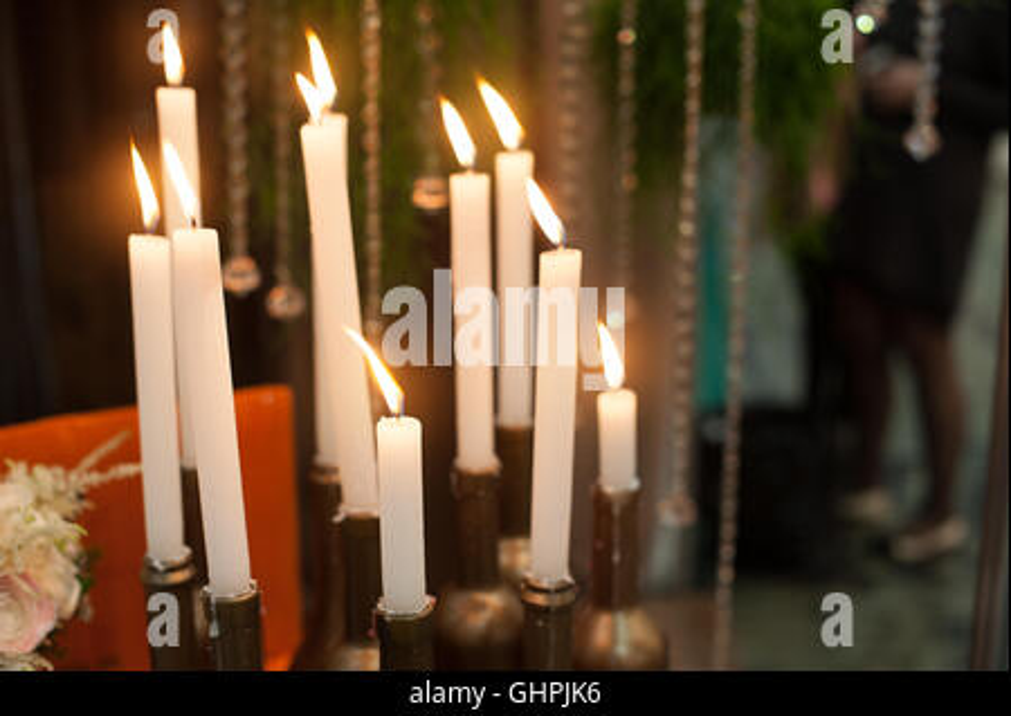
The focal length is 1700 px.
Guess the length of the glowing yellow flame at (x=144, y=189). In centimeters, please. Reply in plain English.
Measured along its longest side, the glowing yellow flame at (x=144, y=189) is about 4.9 centimeters.

